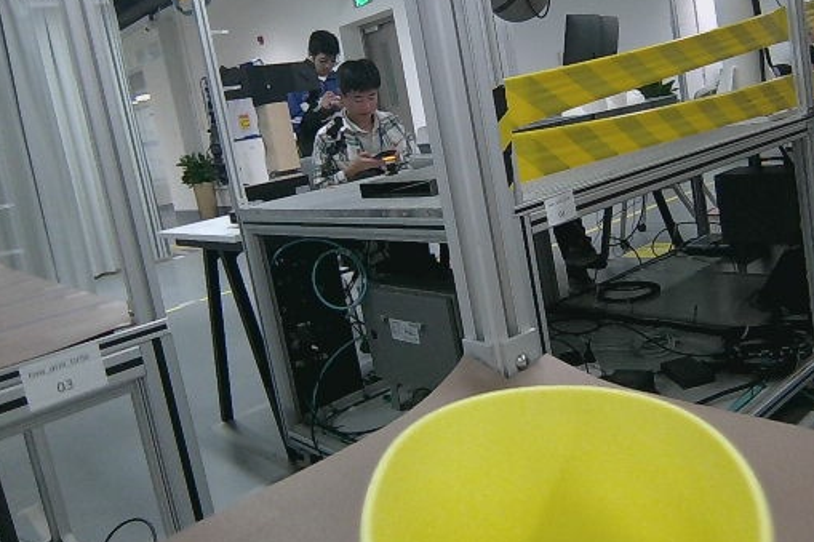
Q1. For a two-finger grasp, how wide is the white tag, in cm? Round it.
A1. 5 centimetres

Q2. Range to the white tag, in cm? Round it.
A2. 83 centimetres

